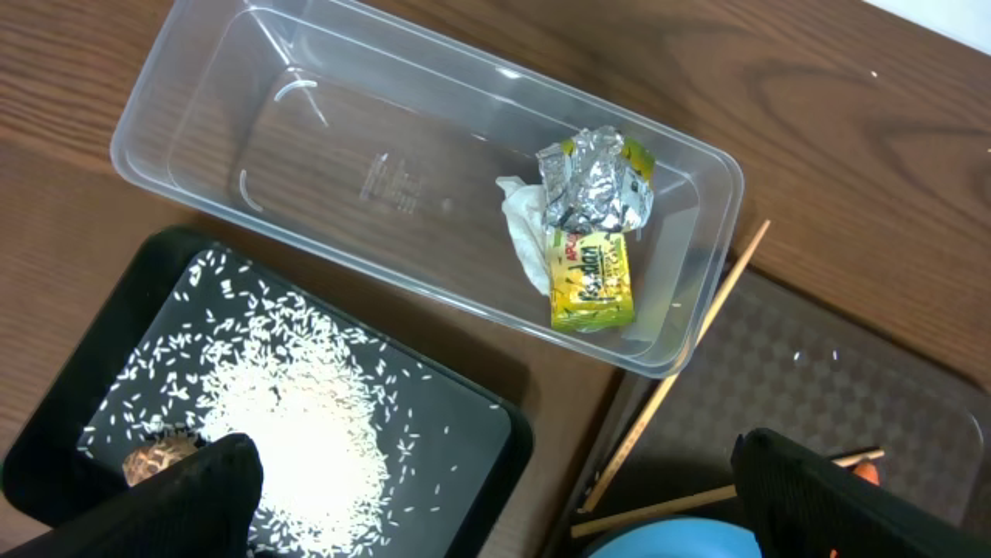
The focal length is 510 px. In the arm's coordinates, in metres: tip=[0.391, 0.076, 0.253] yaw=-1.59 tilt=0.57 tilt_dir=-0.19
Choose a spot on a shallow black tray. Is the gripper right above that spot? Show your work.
Shallow black tray: at (56, 481)
Where the gripper would land: (456, 369)
Offset right in the image ~ -0.250 m
Offset up in the image ~ -0.071 m
Image right, in the arm's axes = (cos(yaw), sin(yaw)) = (cos(-1.59), sin(-1.59)) = (-0.019, -1.000)
Image up, in the arm's axes = (-sin(yaw), cos(yaw)) = (1.000, -0.019)
Move = offset right * image right + offset up * image up = -0.250 * (-0.019, -1.000) + (-0.071) * (1.000, -0.019) = (-0.066, 0.251) m
New position = tip + move = (0.391, 0.076) + (-0.066, 0.251) = (0.325, 0.327) m
Distance to move = sqrt((-0.066)**2 + 0.251**2) = 0.260 m
Lined up (within 0.02 m)? 0.260 >= 0.02, so no
